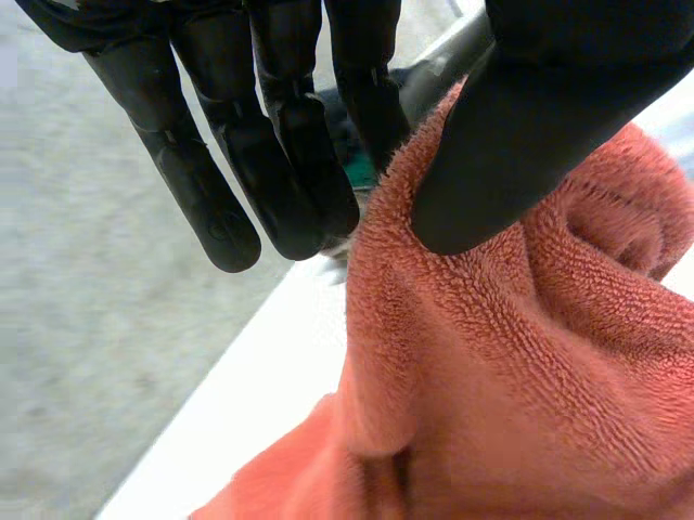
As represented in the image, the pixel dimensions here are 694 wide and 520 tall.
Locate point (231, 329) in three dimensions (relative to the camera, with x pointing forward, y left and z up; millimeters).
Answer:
(786, 215, -123)

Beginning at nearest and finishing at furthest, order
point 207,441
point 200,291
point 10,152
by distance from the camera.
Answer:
point 207,441 < point 10,152 < point 200,291

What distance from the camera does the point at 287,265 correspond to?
933 millimetres

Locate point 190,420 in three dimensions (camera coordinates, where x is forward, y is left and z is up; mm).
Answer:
(610, 227, -227)

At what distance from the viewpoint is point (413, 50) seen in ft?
5.73

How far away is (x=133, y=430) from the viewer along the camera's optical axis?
62.1 centimetres

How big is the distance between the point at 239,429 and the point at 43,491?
278 mm

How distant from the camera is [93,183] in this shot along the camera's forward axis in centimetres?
68.5

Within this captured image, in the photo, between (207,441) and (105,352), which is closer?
(207,441)

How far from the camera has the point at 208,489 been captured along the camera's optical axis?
0.43m

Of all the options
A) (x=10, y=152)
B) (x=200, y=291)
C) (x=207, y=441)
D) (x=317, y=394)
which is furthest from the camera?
(x=200, y=291)

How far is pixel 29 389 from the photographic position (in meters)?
0.55

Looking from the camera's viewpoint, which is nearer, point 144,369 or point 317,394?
point 317,394

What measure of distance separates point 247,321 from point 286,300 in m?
0.11

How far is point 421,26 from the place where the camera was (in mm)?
1874

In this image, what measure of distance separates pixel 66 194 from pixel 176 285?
0.22m

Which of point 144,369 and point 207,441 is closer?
point 207,441

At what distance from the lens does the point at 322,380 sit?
17.78 inches

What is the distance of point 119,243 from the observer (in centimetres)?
68.7

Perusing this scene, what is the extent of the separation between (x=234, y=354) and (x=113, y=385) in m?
0.18

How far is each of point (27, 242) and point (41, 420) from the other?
24.6cm

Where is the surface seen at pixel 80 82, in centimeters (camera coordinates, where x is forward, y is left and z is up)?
(71.9, 45.5, 30.9)

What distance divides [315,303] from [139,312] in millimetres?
284
